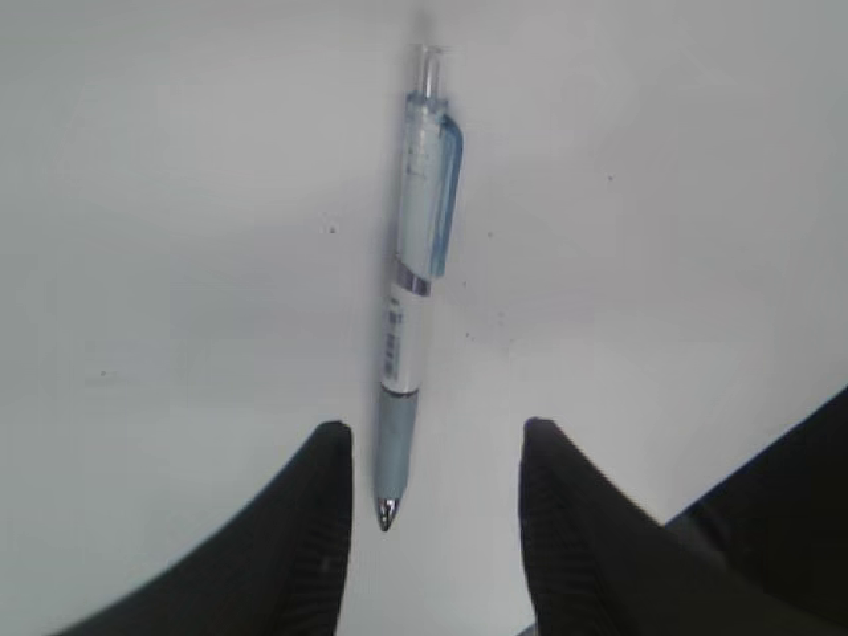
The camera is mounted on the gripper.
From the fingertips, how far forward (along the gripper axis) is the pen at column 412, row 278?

Approximately 6.9 centimetres.

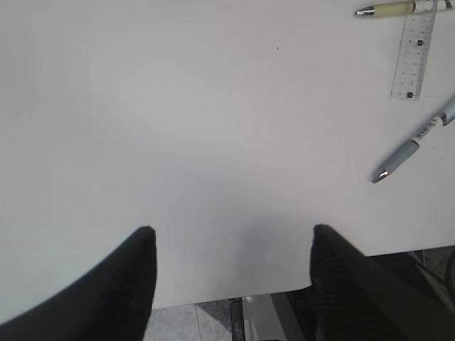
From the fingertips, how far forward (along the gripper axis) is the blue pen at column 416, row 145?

Approximately 22.6 centimetres.

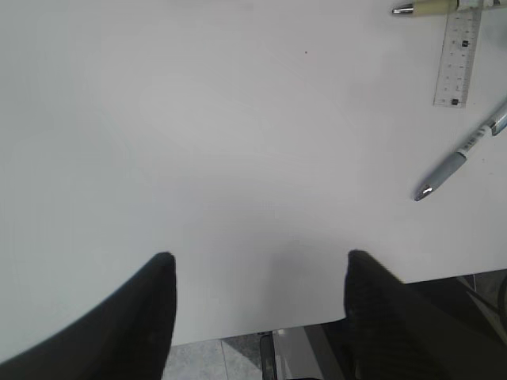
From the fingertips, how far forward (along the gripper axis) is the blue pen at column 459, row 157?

Approximately 22.8 centimetres.

